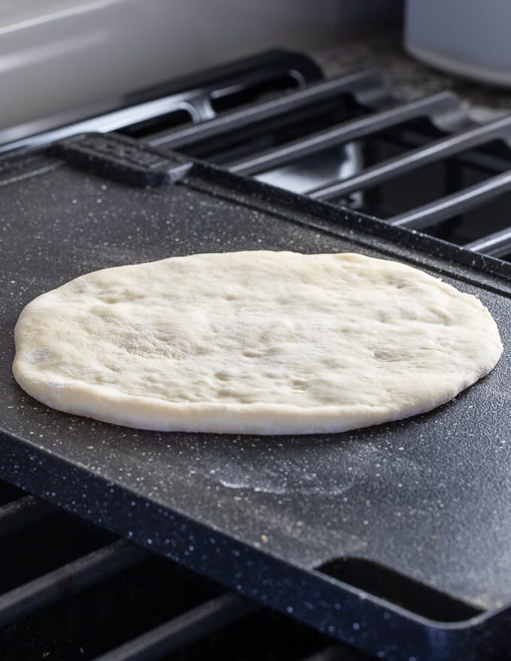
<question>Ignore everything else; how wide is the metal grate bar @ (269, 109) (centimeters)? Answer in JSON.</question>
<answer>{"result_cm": 1.1}</answer>
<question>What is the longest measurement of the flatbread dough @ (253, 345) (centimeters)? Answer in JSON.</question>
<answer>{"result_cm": 22.2}</answer>
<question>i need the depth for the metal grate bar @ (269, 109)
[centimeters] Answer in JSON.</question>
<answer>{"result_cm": 110.3}</answer>
